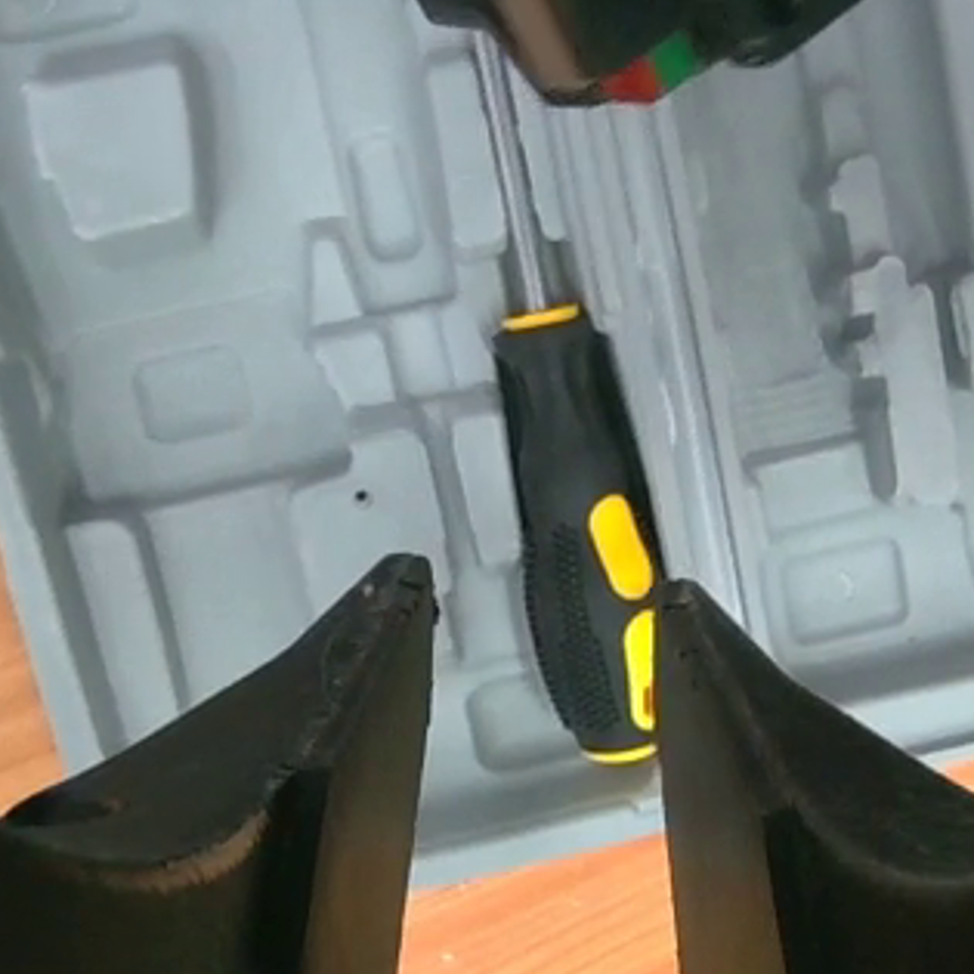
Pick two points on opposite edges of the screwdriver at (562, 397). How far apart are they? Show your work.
Actual size ≈ 2.1 cm
Endpoints: (504, 405), (620, 391)
Size in pixels = sqrt((620 - 504)^2 + (405 - 391)^2) = 117 px
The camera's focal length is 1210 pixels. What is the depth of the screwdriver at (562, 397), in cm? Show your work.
Depth = focal length * actual size / size in pixels = 1210 * 2.1 / 117 = 21.7 cm
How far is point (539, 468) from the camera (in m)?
0.22
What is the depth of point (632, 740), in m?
0.22
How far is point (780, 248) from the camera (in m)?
0.23
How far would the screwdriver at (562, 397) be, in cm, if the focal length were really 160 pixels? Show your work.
Depth = focal length * actual size / size in pixels = 160 * 2.1 / 117 = 2.9 cm
